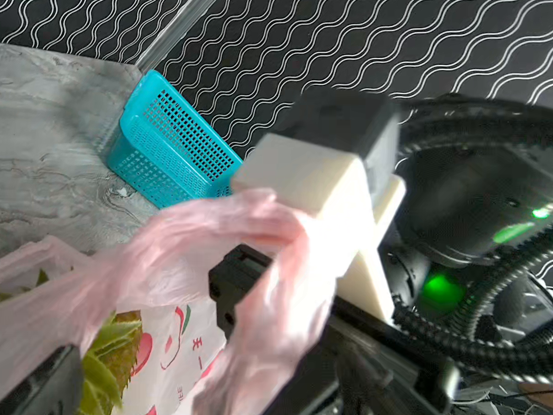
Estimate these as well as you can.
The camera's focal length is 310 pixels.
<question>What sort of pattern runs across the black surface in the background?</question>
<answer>It is covered in pale wavy lines.</answer>
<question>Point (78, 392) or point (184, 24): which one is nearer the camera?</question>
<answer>point (78, 392)</answer>
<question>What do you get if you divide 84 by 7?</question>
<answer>12</answer>
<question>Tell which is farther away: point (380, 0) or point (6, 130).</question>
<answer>point (380, 0)</answer>
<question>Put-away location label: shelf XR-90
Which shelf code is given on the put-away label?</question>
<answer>XR-90</answer>
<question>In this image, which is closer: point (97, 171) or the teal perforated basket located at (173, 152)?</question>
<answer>point (97, 171)</answer>
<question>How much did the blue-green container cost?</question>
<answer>Can't tell from the photo.</answer>
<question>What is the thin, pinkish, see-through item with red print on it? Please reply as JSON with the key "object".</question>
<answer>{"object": "plastic bag"}</answer>
